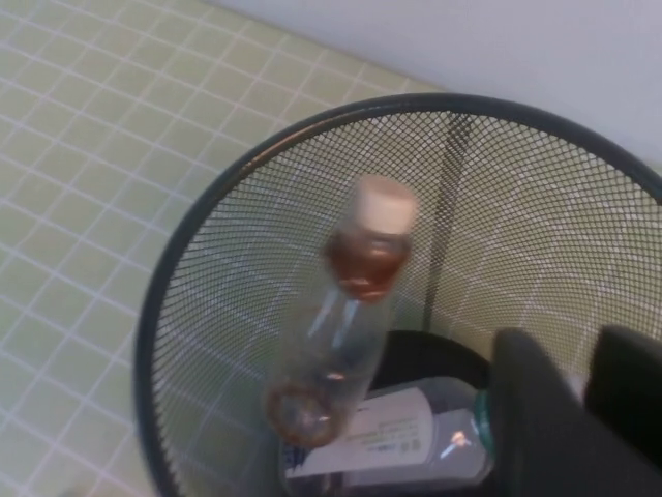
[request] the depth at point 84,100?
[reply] I'd estimate 0.678 meters.
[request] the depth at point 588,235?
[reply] I'd estimate 0.566 meters.
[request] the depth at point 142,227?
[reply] I'd estimate 0.602 meters.
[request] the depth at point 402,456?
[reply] I'd estimate 0.369 meters.
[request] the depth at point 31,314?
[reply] I'd estimate 0.570 meters.
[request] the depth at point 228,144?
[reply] I'd estimate 0.639 meters.
